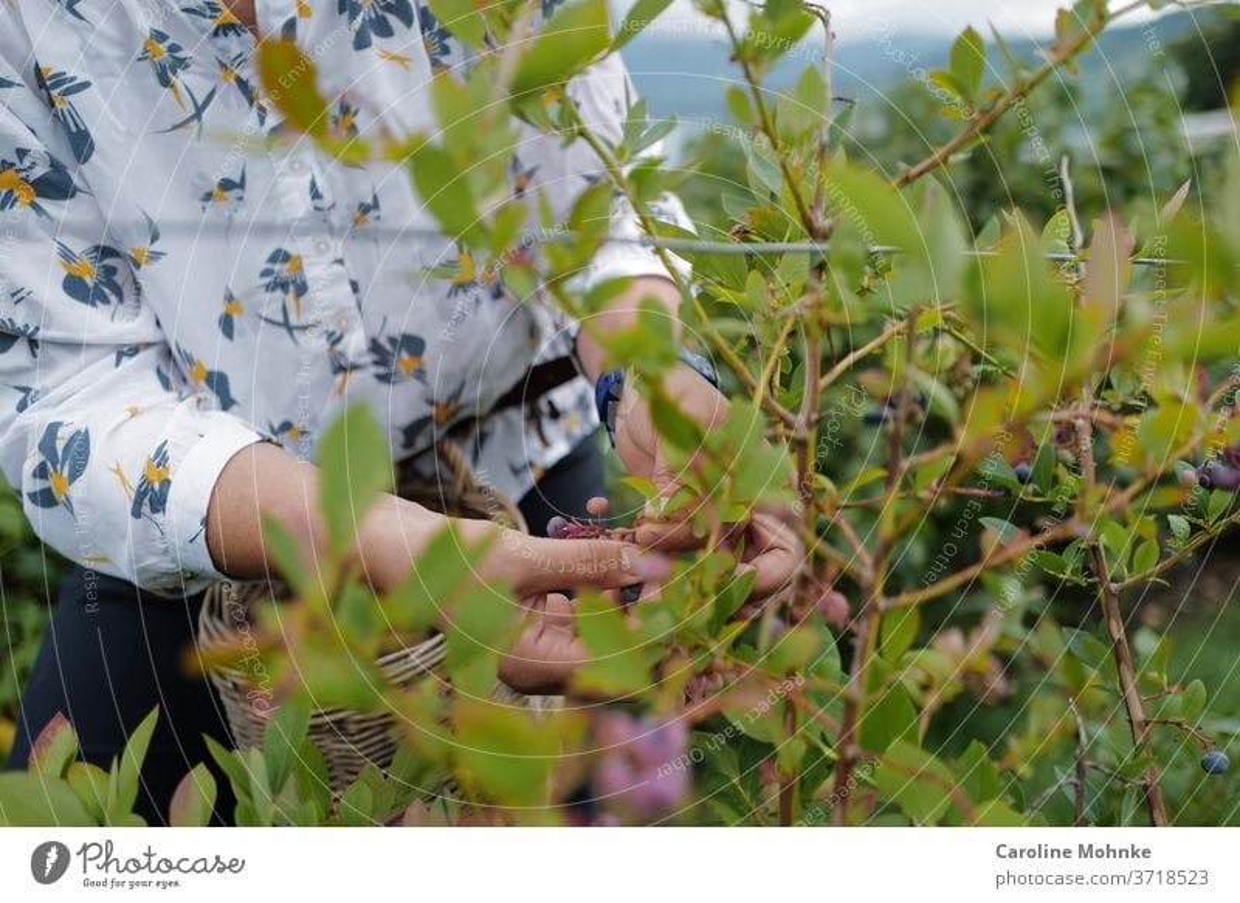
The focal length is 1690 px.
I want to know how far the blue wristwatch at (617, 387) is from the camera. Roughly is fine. approx. 97 centimetres
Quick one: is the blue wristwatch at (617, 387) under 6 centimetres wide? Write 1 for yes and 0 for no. 1
